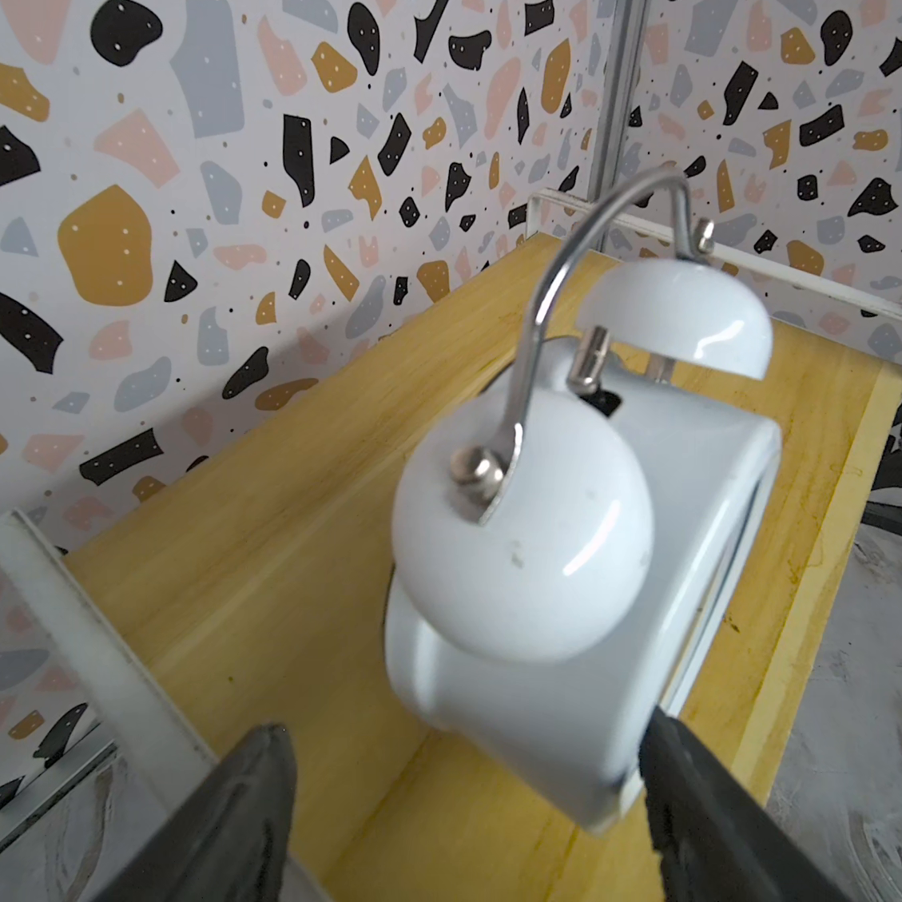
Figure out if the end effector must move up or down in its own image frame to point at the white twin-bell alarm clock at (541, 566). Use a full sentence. In the gripper's camera frame, the direction toward the white twin-bell alarm clock at (541, 566) is up.
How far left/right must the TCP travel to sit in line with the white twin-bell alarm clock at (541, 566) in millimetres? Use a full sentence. Laterally, the white twin-bell alarm clock at (541, 566) lies away from the gripper tips by 8 mm right.
